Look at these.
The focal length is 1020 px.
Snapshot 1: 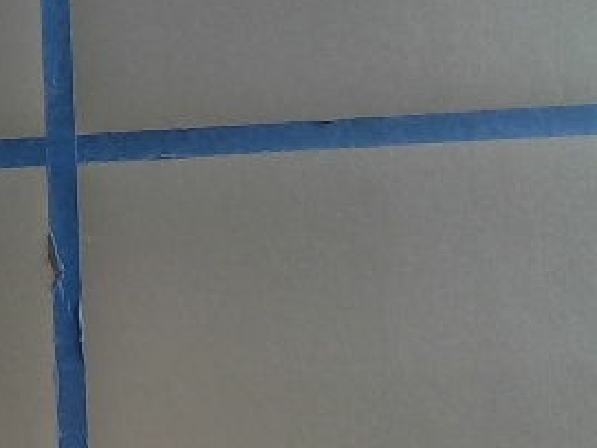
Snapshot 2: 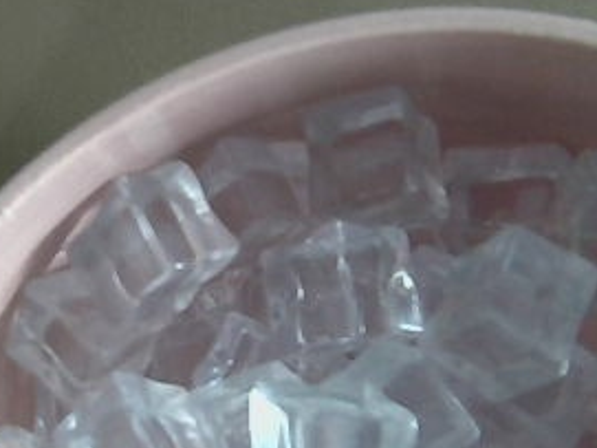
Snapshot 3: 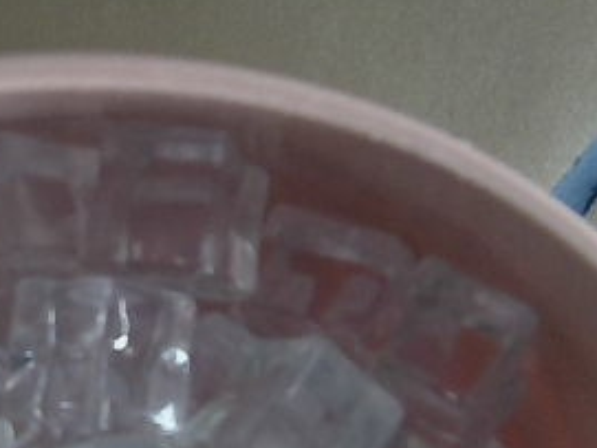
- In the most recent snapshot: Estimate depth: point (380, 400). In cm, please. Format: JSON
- {"result_cm": 15.5}
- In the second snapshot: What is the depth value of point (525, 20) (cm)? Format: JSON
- {"result_cm": 16.2}
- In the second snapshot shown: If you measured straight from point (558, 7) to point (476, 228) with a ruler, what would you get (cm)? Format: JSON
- {"result_cm": 8.9}
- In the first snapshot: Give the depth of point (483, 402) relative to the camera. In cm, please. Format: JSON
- {"result_cm": 35.3}
